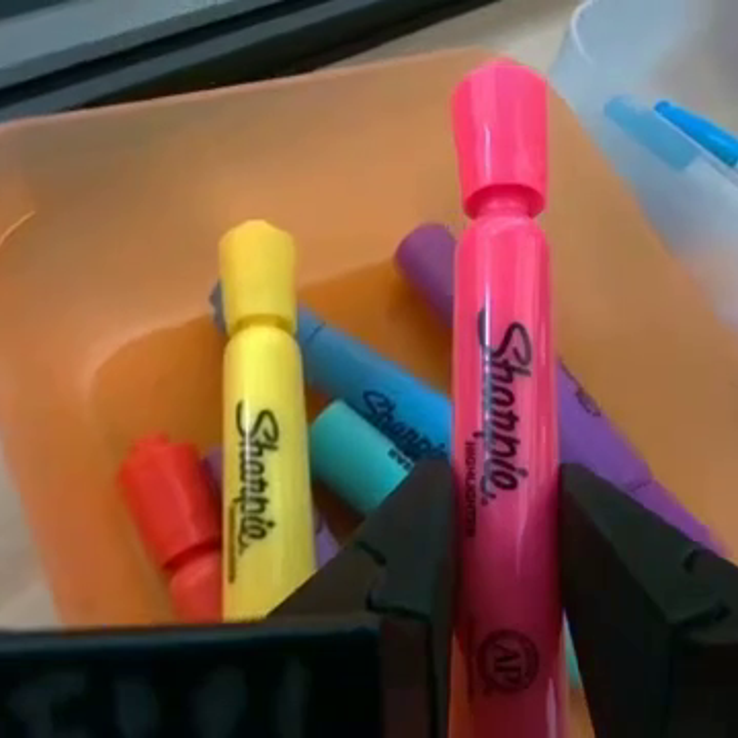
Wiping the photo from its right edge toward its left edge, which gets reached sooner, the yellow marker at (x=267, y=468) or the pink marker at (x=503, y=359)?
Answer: the pink marker
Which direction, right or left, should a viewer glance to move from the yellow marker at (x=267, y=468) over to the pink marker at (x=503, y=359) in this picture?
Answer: right
